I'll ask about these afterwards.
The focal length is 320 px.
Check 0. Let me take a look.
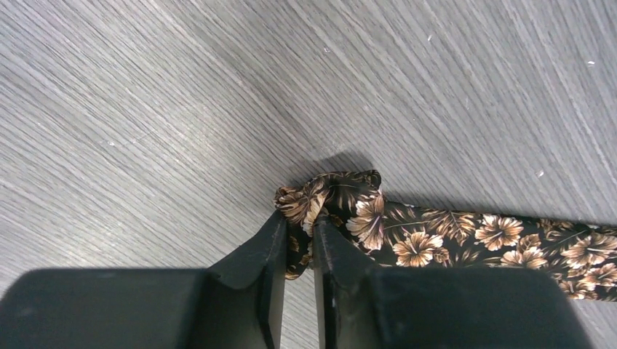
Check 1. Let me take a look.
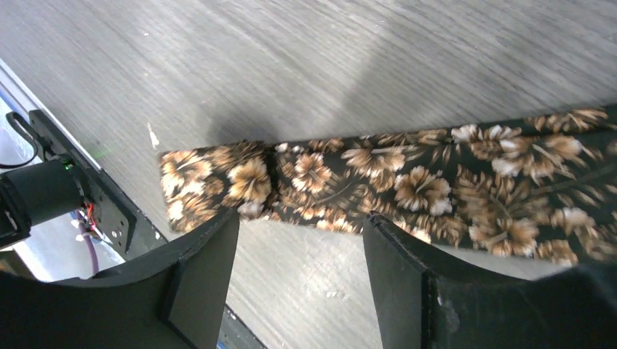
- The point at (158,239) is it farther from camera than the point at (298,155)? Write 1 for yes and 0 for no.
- 1
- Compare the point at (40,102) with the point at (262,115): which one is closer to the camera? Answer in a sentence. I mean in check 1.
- In the comparison between the point at (40,102) and the point at (262,115), the closer to the camera is the point at (262,115).
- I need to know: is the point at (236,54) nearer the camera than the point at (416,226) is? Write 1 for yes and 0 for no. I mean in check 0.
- 1
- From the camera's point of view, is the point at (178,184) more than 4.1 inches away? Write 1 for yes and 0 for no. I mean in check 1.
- 1
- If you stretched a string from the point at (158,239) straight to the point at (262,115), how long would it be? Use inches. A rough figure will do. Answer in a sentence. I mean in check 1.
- The distance separating the point at (158,239) and the point at (262,115) is roughly 8 inches.
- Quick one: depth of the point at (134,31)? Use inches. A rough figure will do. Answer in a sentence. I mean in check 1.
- From where the picture was taken, the point at (134,31) is about 9 inches away.
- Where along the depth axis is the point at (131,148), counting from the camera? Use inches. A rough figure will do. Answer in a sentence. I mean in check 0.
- In camera coordinates, the point at (131,148) has a depth of 5 inches.
